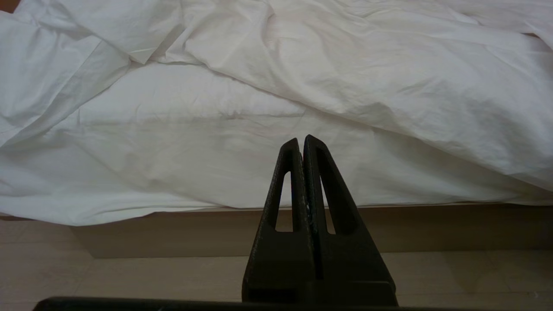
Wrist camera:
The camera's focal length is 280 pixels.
I'm wondering how far the surface at [198, 211] is from the surface at [208, 44]. -> around 33 cm
the surface at [198, 211] vs the surface at [140, 112], which is further away -> the surface at [198, 211]
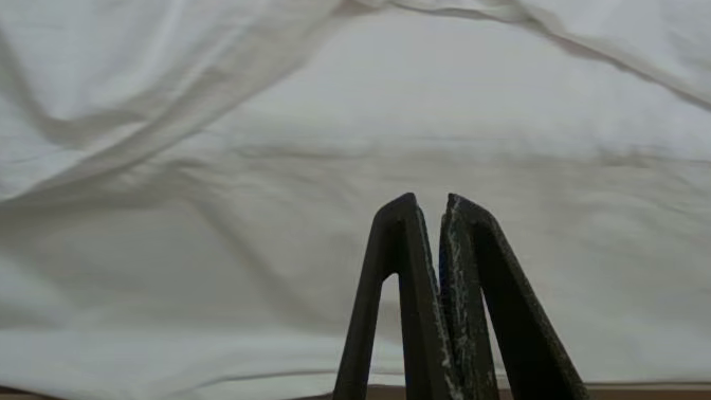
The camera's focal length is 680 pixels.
I'm wondering how far the surface at [536, 161] is from the surface at [666, 323]. -> around 19 cm
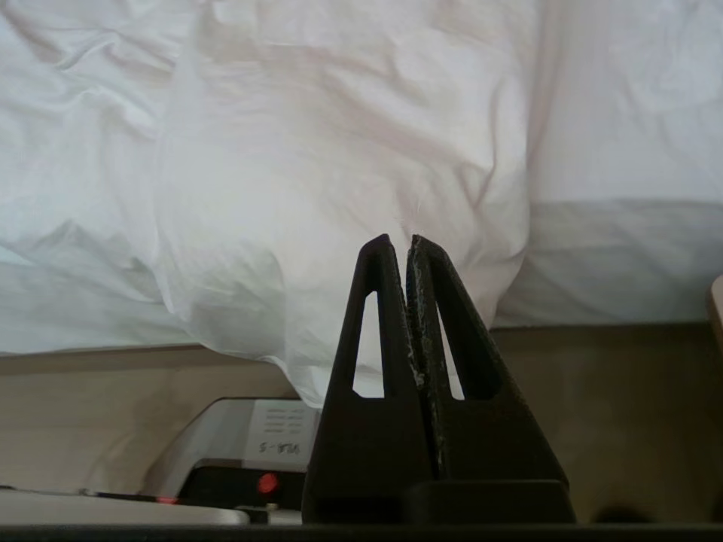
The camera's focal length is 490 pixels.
I'm wondering how far the surface at [246, 80] is from the surface at [129, 458]. -> around 90 cm
